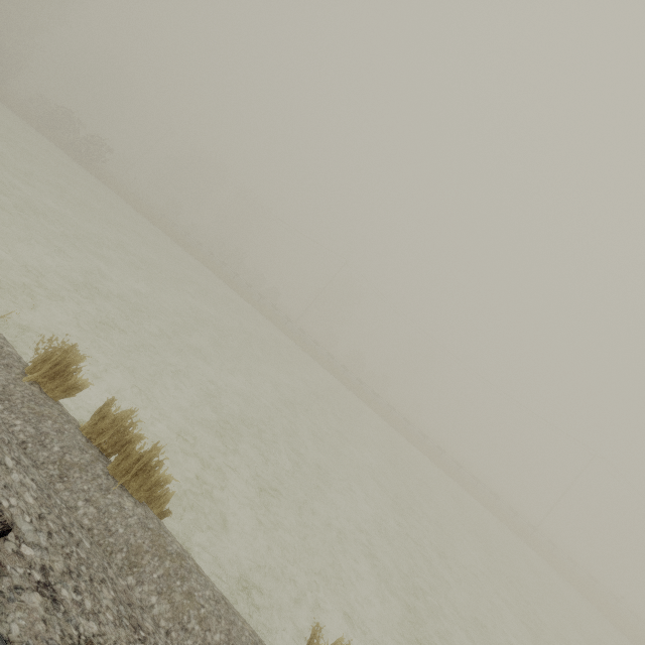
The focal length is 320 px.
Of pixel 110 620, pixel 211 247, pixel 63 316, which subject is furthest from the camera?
pixel 211 247

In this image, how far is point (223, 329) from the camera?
55.9ft

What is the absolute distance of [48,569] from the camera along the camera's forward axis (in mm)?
2080

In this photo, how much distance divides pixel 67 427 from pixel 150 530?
1.38 meters

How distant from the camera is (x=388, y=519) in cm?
1086

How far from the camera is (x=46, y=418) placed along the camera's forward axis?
324 cm

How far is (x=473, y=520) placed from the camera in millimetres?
20047

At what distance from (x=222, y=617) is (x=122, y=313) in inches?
359

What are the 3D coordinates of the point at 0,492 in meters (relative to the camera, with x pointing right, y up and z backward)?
(-2.27, -1.20, -2.27)

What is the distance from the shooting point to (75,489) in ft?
9.30

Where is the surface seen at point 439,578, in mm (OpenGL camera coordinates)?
(3533, -7717, -9703)

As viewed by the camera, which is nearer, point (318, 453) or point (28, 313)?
point (28, 313)

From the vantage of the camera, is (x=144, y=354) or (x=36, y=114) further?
(x=36, y=114)

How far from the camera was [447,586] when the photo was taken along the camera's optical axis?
31.8 feet

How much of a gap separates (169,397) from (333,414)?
11.5 m

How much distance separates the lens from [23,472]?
2543mm

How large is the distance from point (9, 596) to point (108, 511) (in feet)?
3.34

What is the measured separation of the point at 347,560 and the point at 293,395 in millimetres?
8942

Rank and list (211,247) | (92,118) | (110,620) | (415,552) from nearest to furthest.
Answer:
(110,620) < (415,552) < (211,247) < (92,118)

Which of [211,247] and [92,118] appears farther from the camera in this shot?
[92,118]

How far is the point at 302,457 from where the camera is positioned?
1022 centimetres

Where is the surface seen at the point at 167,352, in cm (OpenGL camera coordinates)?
(-467, -90, -973)
